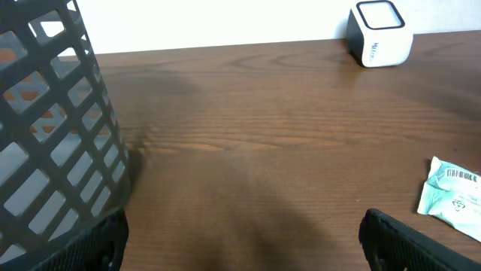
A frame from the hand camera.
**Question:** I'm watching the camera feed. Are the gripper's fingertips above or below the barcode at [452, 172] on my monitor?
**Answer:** Below.

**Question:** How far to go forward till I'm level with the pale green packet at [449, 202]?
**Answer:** 112 mm.

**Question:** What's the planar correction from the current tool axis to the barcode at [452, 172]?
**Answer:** Right 223 mm and down 76 mm.

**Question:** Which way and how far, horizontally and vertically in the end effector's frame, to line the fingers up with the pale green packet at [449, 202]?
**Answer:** Right 202 mm and down 89 mm.

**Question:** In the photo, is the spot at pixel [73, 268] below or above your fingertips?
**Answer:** Below.

